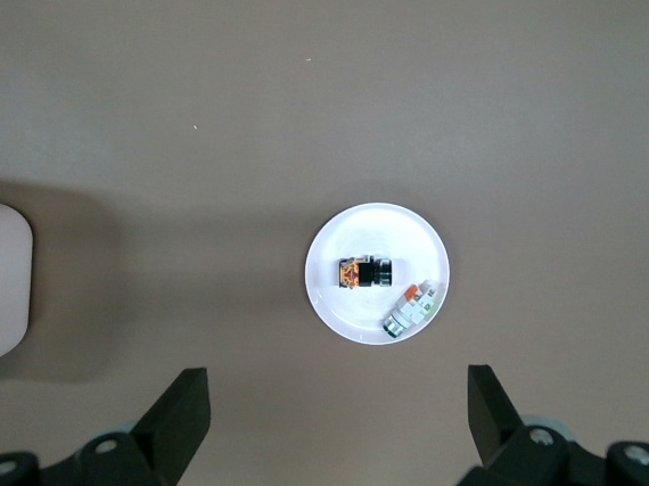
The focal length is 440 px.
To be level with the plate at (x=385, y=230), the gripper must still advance 41.1 cm.
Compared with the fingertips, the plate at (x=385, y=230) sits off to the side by 3.9 cm right.
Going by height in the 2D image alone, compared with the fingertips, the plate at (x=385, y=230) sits higher.
